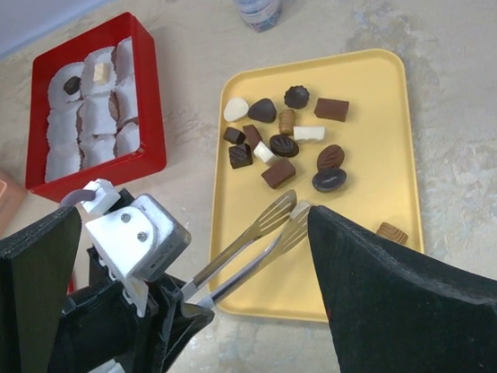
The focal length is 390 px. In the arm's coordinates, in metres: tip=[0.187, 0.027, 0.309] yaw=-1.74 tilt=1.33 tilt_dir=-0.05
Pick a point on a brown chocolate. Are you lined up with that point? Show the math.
Brown chocolate: pixel (330, 158)
Where the gripper would land, going straight down: (317, 293)
Gap right in the picture ≈ 0.034 m
Gap up in the picture ≈ 0.141 m
Picture right, in the arm's axes = (cos(yaw), sin(yaw)) = (cos(-1.74), sin(-1.74)) = (-0.168, -0.986)
Picture up, in the arm's axes = (-sin(yaw), cos(yaw)) = (0.986, -0.168)
Move = gap right × picture right + gap up × picture up = 0.034 × (-0.168, -0.986) + 0.141 × (0.986, -0.168) = (0.133, -0.057) m
Target = tip + move = (0.187, 0.027) + (0.133, -0.057) = (0.320, -0.030) m
Distance to move = √(0.133² + (-0.057)²) = 0.145 m
Lined up (within 0.02 m)? 0.145 ≥ 0.02, so no
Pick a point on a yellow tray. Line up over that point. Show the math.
Yellow tray: pixel (359, 77)
Where the gripper would land, going straight down: (317, 293)
Gap right in the picture ≈ 0.079 m
Gap up in the picture ≈ 0.243 m
Picture right, in the arm's axes = (cos(yaw), sin(yaw)) = (cos(-1.74), sin(-1.74)) = (-0.168, -0.986)
Picture up, in the arm's axes = (-sin(yaw), cos(yaw)) = (0.986, -0.168)
Move = gap right × picture right + gap up × picture up = 0.079 × (-0.168, -0.986) + 0.243 × (0.986, -0.168) = (0.226, -0.119) m
Target = tip + move = (0.187, 0.027) + (0.226, -0.119) = (0.413, -0.092) m
Distance to move = √(0.226² + (-0.119)²) = 0.255 m
Lined up before the move (within 0.02 m)? 0.255 ≥ 0.02, so no
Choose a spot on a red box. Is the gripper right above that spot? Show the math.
Red box: pixel (141, 163)
Where the gripper would land, going straight down: (317, 293)
Gap right in the picture ≈ -0.199 m
Gap up in the picture ≈ 0.169 m
Picture right, in the arm's axes = (cos(yaw), sin(yaw)) = (cos(-1.74), sin(-1.74)) = (-0.168, -0.986)
Picture up, in the arm's axes = (-sin(yaw), cos(yaw)) = (0.986, -0.168)
Move = gap right × picture right + gap up × picture up = -0.199 × (-0.168, -0.986) + 0.169 × (0.986, -0.168) = (0.200, 0.168) m
Target = tip + move = (0.187, 0.027) + (0.200, 0.168) = (0.387, 0.195) m
Distance to move = √(0.200² + 0.168²) = 0.261 m
Lined up (within 0.02 m)? 0.261 ≥ 0.02, so no
